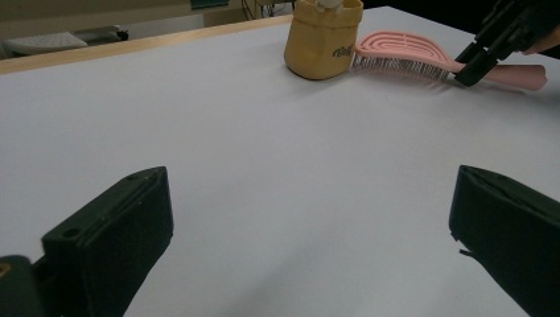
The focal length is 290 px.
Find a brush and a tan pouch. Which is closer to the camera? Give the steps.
Brush: pixel (394, 52), depth ≈ 33.3 cm
Tan pouch: pixel (324, 29), depth ≈ 29.4 cm
Comparison: 29.4 < 33.3
Answer: tan pouch
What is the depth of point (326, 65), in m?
0.316
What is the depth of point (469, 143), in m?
0.263
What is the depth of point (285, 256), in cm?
16.1
